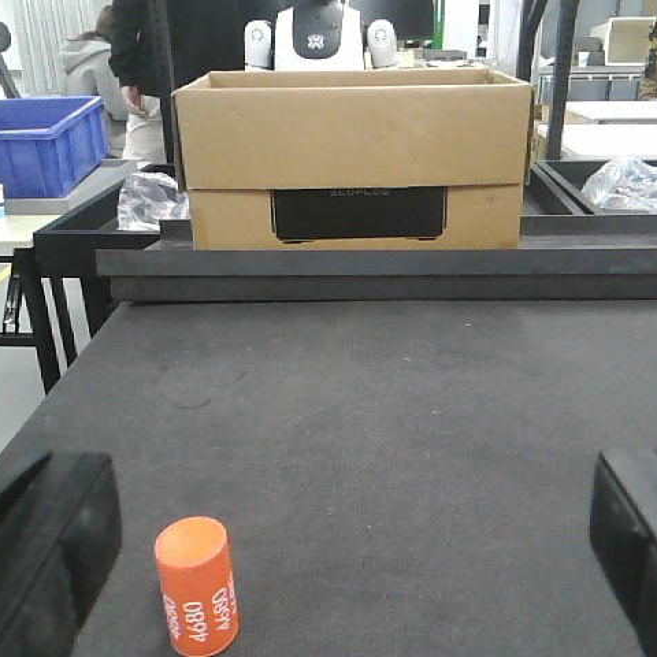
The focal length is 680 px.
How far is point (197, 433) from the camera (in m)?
0.68
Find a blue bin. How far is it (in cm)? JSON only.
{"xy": [22, 141], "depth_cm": 142.7}
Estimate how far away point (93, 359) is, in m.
0.82
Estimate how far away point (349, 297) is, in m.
0.95
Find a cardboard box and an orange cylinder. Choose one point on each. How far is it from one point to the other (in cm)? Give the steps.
Cardboard box: pixel (353, 156), depth ≈ 89.3 cm
Orange cylinder: pixel (196, 587), depth ≈ 42.1 cm
Offset in the image plane ≈ 37.8 cm
Depth offset = 89.3 - 42.1 = 47.2 cm
Distance = √(offset in the image plane² + depth offset²) = √(37.8² + 47.2²) = 60.5 cm
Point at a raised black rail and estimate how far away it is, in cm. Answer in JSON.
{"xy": [446, 267], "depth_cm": 93.1}
